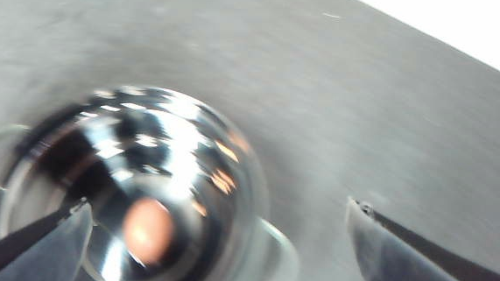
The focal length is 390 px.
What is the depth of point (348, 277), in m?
0.444
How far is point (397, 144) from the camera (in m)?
0.514
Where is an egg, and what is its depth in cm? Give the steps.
Position in the image: (148, 221)
Edges: (130, 253), (164, 206)
Size in the image = sqrt((164 - 130)^2 + (253 - 206)^2) = 58 px
Real size ≈ 6.1 cm
Distance = focal length * real size / size in the image = 390 * 6.1 / 58 = 41.0 cm
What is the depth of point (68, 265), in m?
0.111
